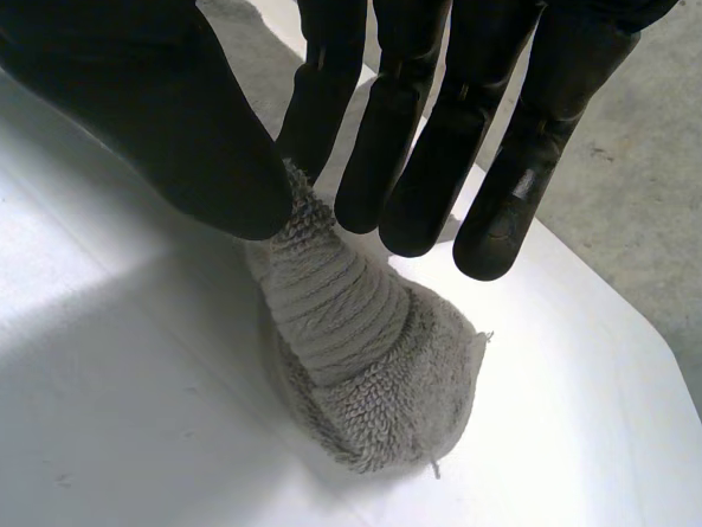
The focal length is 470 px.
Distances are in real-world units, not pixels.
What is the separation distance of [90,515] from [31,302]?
6.3 cm

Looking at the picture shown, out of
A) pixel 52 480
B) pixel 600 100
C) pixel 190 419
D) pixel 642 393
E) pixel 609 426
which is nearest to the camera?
pixel 52 480

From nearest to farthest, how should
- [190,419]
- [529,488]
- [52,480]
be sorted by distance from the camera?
[52,480], [190,419], [529,488]

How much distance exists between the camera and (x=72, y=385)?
0.127 metres

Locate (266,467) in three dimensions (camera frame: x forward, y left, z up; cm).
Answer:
(14.5, 2.6, -6.4)

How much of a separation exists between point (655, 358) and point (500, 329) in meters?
0.311

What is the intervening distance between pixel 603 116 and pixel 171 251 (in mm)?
553

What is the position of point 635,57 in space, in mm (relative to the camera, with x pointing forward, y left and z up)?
(523, -317, 230)

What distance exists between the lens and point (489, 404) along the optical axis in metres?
0.240

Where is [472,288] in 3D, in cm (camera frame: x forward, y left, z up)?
(32.1, -8.3, -1.7)

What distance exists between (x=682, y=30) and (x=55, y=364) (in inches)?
25.01

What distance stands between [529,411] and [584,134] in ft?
1.412

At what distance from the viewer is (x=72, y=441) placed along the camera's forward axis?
11.8cm

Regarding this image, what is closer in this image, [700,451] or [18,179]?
[18,179]

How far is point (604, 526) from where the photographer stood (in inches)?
9.18

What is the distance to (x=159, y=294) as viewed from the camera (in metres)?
0.160

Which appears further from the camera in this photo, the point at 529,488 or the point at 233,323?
the point at 529,488

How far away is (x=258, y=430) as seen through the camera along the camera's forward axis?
15.1cm

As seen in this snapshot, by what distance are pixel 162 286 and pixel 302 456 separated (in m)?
0.076

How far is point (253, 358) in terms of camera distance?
0.168m

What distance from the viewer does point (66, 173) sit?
0.170m

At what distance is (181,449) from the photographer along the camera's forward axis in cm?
13.3
